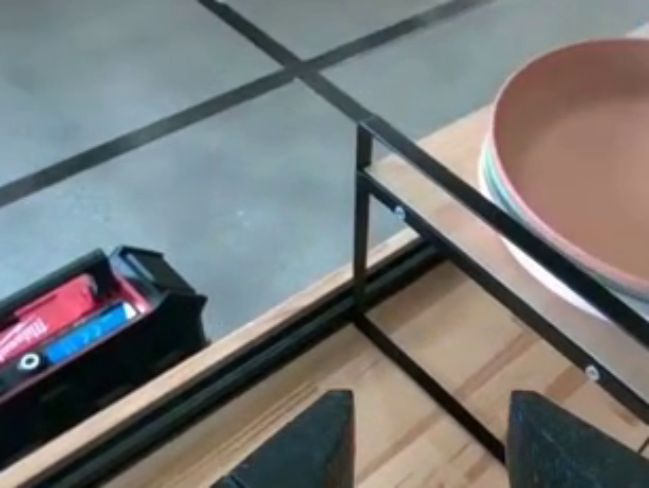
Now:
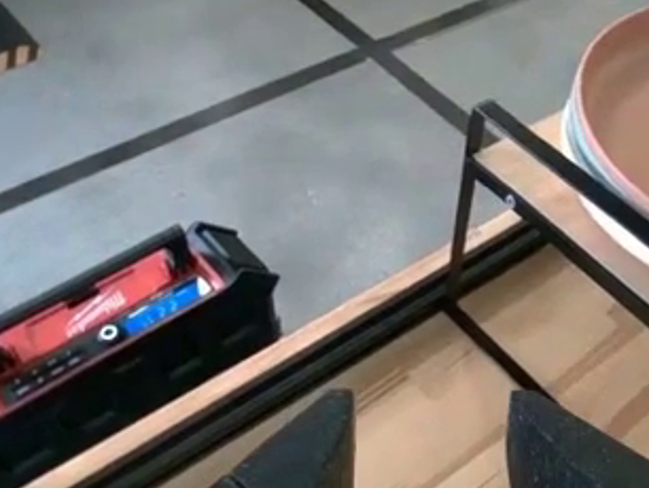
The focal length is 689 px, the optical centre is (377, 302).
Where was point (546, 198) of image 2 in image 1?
[434, 209]
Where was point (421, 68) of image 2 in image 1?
[348, 88]
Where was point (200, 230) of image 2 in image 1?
[124, 253]
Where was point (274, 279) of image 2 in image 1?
[202, 300]
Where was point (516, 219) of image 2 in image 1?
[414, 234]
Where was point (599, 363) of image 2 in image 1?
[503, 367]
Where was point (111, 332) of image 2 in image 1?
[32, 360]
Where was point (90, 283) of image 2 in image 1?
[8, 311]
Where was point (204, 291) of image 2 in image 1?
[130, 315]
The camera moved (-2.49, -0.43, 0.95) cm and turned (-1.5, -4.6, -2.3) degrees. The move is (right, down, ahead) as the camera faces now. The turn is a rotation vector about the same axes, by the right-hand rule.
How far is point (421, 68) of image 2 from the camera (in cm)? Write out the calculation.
Same point in image 1: (348, 88)
Lens distortion: small
Corrected for the turn = (348, 88) rotated by (1.5, 4.6, 2.3) degrees = (412, 68)
Shift in x = 412 - 421 = -9 px, too small to triangulate
Depth ≈ 221.4 cm
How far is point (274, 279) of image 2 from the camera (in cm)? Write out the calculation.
Same point in image 1: (202, 300)
Lens distortion: small
Corrected for the turn = (202, 300) rotated by (1.5, 4.6, 2.3) degrees = (260, 276)
Shift in x = 260 - 274 = -14 px
Pixels from centre = 260 - 377 = -117 px
Depth = (focal length · move right - pixels from centre · move ahead) / shift = (689 · (-2.49) - (-117) · 0.95) / (-14) = (-1715.61 - (-111.15)) / (-14) = -1604.46 / (-14) = 114.6 cm
